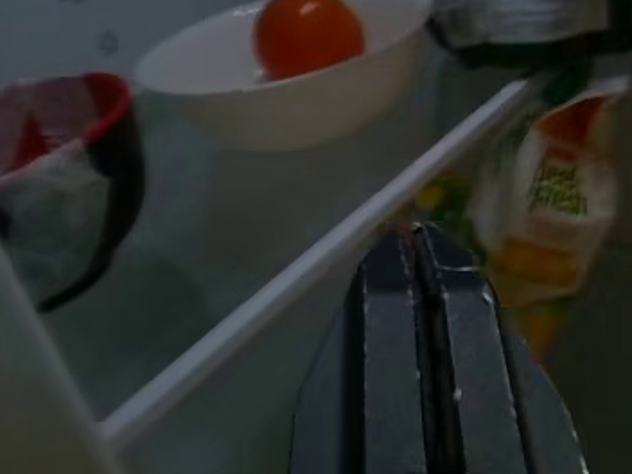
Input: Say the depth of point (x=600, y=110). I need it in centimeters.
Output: approx. 31.3 centimeters
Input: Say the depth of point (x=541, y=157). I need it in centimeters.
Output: approx. 31.1 centimeters
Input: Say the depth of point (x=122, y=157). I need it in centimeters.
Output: approx. 25.6 centimeters
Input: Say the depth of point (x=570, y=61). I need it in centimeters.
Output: approx. 33.9 centimeters
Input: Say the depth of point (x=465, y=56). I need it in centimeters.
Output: approx. 36.9 centimeters
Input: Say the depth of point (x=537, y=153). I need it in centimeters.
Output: approx. 31.0 centimeters
